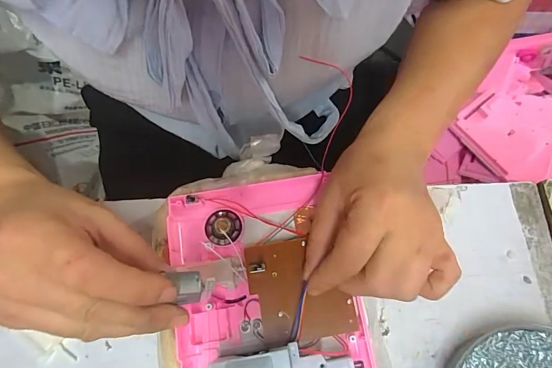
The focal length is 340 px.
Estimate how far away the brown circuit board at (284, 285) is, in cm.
25.3
